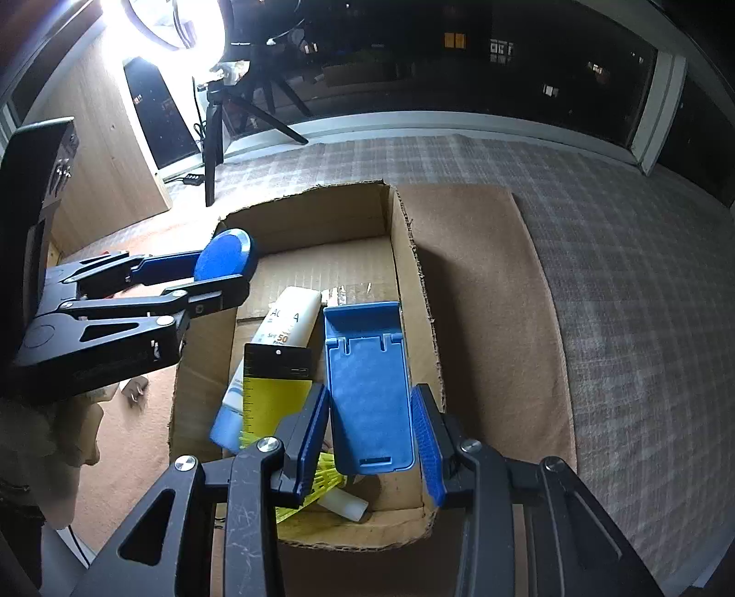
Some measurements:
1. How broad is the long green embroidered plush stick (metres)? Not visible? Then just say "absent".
absent
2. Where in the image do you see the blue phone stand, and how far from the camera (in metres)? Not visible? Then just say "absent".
(368, 381), 0.11 m
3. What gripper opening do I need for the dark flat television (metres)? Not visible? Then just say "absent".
absent
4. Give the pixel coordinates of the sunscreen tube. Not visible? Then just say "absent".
(280, 340)
